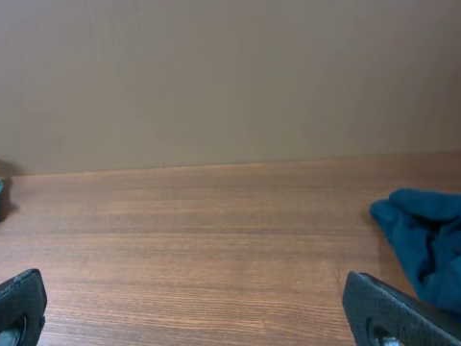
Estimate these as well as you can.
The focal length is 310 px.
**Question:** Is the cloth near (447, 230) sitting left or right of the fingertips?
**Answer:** right

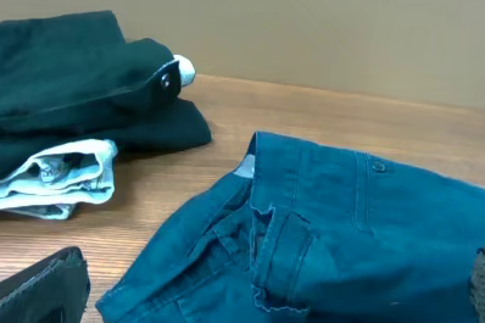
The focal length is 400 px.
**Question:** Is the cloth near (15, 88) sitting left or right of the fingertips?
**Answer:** left

